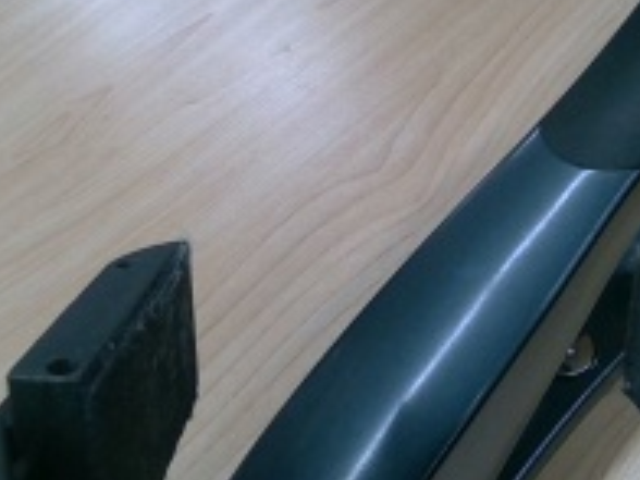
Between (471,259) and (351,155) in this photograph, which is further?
(351,155)

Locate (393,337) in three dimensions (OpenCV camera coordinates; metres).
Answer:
(0.016, 0.021, 0.153)

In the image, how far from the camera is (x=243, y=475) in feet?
0.516

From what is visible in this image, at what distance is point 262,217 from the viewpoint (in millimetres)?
297

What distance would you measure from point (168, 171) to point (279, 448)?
198mm

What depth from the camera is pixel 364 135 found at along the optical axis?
314 mm

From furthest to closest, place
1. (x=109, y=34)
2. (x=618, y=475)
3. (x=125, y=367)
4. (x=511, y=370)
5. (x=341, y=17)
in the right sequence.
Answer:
1. (x=109, y=34)
2. (x=341, y=17)
3. (x=618, y=475)
4. (x=511, y=370)
5. (x=125, y=367)

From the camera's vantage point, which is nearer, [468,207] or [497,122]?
[468,207]

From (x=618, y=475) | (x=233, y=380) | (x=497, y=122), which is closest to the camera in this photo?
(x=618, y=475)

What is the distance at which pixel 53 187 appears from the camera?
0.335 meters

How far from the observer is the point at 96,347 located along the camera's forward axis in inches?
2.93

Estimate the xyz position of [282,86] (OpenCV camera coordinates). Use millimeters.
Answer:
(-18, -75, 347)

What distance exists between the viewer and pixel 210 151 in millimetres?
328

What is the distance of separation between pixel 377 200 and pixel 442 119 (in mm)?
53

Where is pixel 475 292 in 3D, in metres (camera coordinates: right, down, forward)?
(0.033, 0.011, 0.151)

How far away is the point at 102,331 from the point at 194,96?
292 mm

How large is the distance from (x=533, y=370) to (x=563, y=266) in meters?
0.024

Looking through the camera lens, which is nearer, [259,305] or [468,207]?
[468,207]

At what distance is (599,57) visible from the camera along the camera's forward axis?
0.172 m

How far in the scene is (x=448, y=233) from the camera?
0.160m

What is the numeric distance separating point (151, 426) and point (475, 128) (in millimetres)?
243

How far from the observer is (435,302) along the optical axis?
0.153 m

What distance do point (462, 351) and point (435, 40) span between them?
0.233 m
